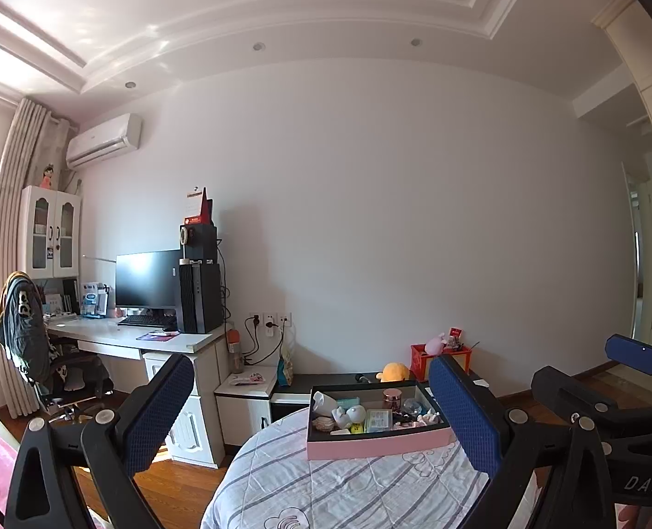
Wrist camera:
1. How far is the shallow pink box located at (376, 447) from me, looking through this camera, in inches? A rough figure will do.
18 inches.
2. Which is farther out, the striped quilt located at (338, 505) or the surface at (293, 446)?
The surface at (293, 446).
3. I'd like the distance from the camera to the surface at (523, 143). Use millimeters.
1701 millimeters.
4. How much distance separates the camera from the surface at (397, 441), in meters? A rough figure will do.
0.45 meters.
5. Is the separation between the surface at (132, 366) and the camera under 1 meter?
No.
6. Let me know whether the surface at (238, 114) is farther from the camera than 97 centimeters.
Yes.
